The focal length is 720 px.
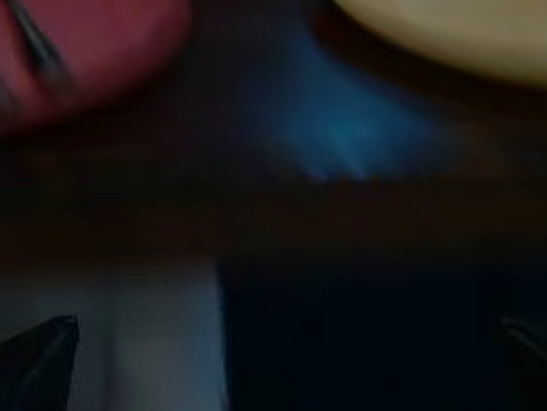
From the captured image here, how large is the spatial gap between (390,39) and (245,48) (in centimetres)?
6.1

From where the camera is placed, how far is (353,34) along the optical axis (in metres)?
0.323

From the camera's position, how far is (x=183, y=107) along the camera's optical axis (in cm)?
27.6

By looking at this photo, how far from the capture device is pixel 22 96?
0.827 ft

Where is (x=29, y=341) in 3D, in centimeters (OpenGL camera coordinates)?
(-3.4, -1.9, -9.6)

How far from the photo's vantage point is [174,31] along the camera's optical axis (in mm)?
305

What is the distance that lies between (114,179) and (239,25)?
113 mm

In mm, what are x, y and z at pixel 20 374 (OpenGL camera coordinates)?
(-30, -20, -83)

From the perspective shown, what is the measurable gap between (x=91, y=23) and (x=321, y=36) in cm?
9.9

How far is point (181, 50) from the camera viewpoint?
30.8cm

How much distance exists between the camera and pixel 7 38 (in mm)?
286

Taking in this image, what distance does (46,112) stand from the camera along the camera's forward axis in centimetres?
25.5

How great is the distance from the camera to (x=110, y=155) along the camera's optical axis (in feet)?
0.834

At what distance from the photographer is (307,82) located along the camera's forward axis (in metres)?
0.292

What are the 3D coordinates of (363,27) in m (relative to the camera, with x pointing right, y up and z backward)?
(0.039, 0.077, -0.322)
